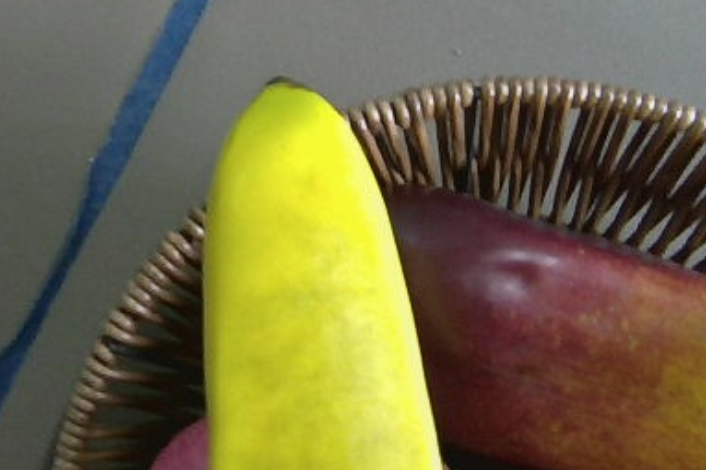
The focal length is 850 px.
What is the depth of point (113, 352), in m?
0.215
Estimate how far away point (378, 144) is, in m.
0.218
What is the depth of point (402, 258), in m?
0.197
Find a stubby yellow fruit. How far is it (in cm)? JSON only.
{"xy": [325, 463], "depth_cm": 11.7}
